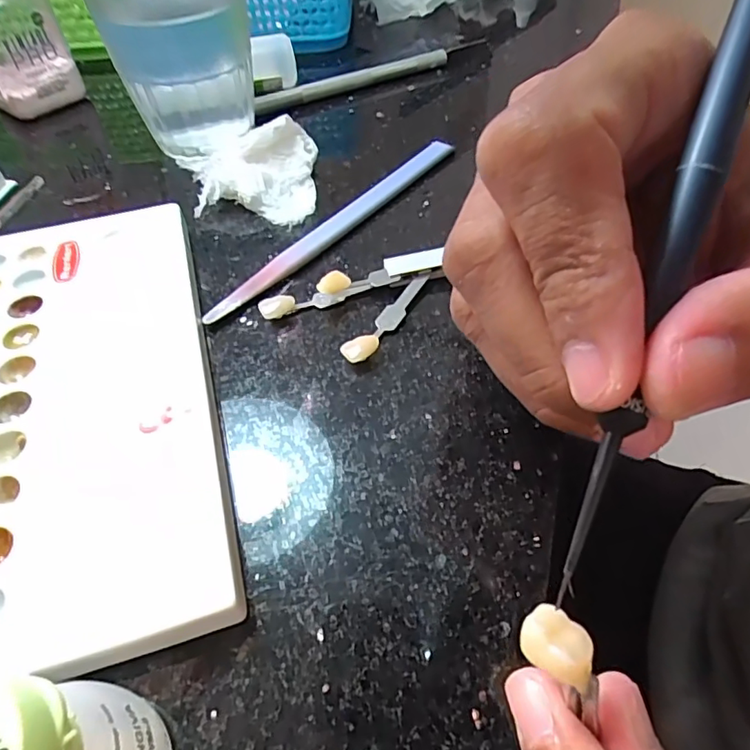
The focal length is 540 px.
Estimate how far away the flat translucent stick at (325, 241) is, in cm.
20.5
